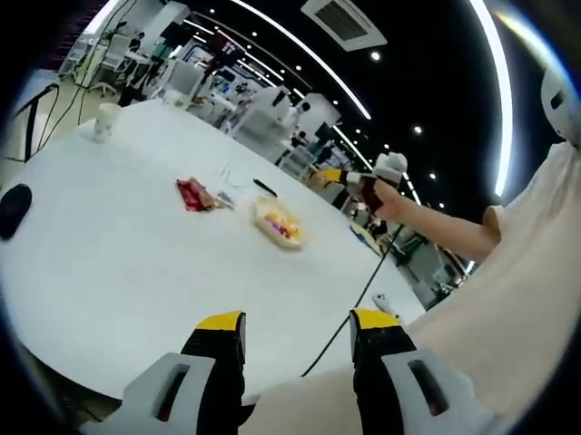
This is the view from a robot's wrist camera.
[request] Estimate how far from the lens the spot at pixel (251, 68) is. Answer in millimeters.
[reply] about 4517 millimeters
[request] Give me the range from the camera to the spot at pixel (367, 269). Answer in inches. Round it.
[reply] about 37 inches
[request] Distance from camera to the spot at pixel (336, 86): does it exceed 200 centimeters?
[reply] yep
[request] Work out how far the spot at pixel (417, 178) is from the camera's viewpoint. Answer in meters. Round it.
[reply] about 4.58 meters
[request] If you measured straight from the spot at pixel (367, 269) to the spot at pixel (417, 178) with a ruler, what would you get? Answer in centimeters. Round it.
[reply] about 500 centimeters
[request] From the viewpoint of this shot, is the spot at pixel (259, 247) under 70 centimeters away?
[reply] yep
